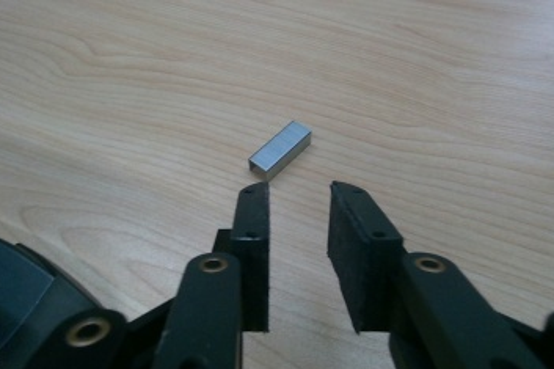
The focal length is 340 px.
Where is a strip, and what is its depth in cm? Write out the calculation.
Location: (278, 148)
Edge pixels: (255, 172), (306, 127)
Apparent size = sqrt((306 - 255)^2 + (172 - 127)^2) = 68 px
Actual size ≈ 3.6 cm
Distance = focal length * actual size / apparent size = 340 * 3.6 / 68 = 18.0 cm
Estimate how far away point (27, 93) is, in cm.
22.0
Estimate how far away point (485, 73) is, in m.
0.211
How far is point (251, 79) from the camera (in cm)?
21.7
